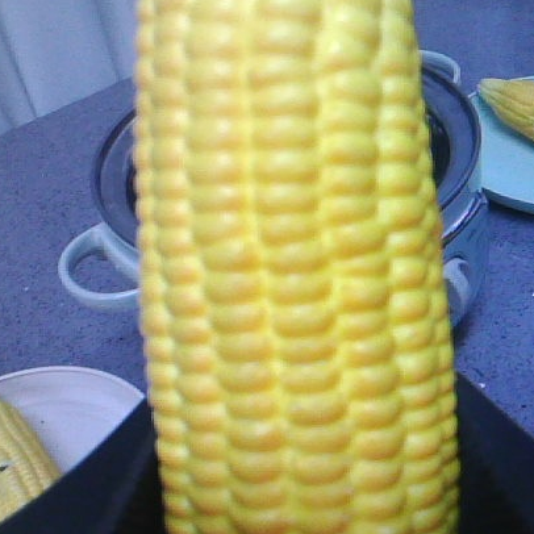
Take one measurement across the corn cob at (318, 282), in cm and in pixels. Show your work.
Physical size ≈ 4.5 cm
Edges: (142, 292), (443, 275)
Size in pixels = √((443 - 142)² + (292 - 275)²) = 301 px
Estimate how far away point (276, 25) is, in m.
0.084
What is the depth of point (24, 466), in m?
0.348
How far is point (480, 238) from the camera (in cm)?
37.8
